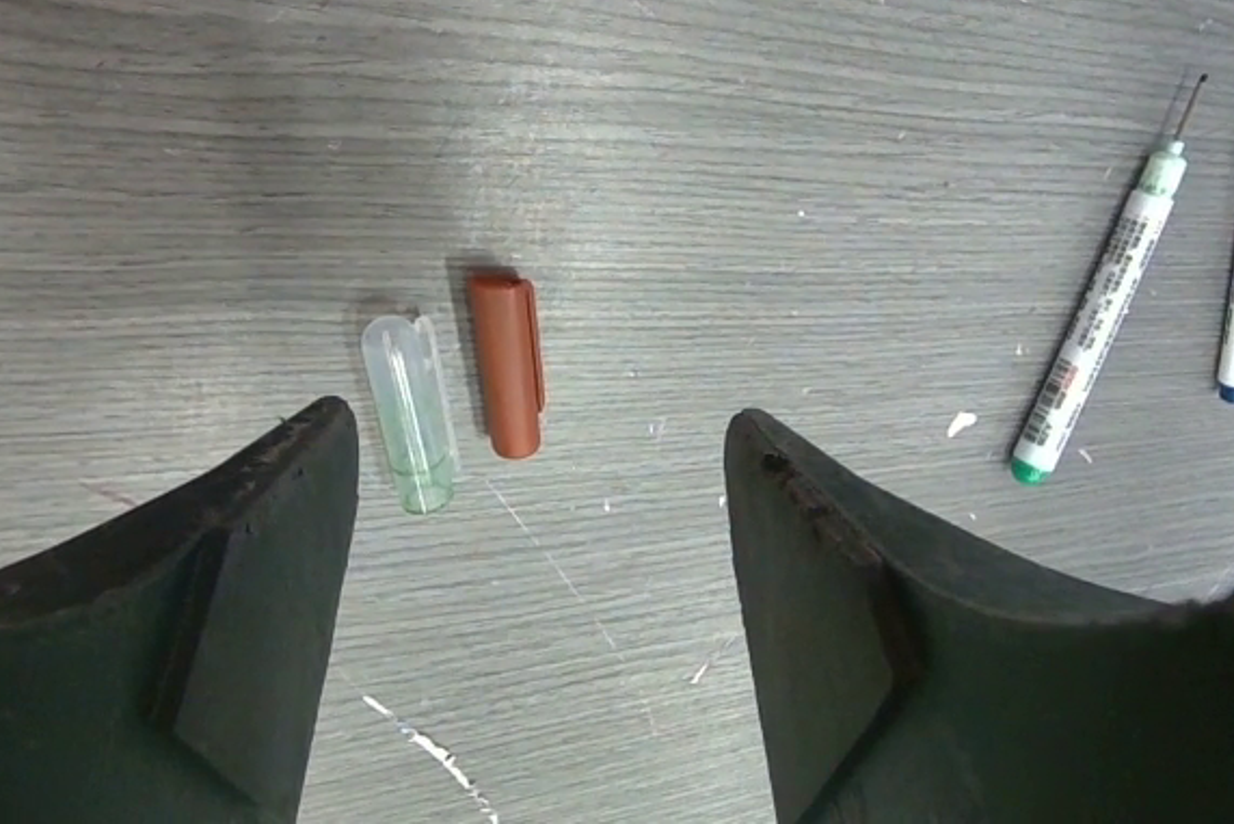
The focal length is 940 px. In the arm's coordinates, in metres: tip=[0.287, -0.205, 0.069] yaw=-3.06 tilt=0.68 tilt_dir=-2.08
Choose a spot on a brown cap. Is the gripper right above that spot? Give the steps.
Brown cap: pixel (504, 316)
Spot straight below the gripper: (440, 328)
Offset right in the image ≈ 0.011 m
Offset up in the image ≈ 0.003 m
Image right, in the arm's axes = (cos(yaw), sin(yaw)) = (cos(-3.06), sin(-3.06)) = (-0.997, -0.082)
Image up, in the arm's axes = (-sin(yaw), cos(yaw)) = (0.082, -0.997)
Move = offset right * image right + offset up * image up = 0.011 * (-0.997, -0.082) + 0.003 * (0.082, -0.997) = (-0.011, -0.004) m
New position = tip + move = (0.287, -0.205) + (-0.011, -0.004) = (0.276, -0.209) m
Distance to move = sqrt((-0.011)^2 + (-0.004)^2) = 0.012 m
Lined up (within 0.02 m)? 0.012 < 0.02, so yes
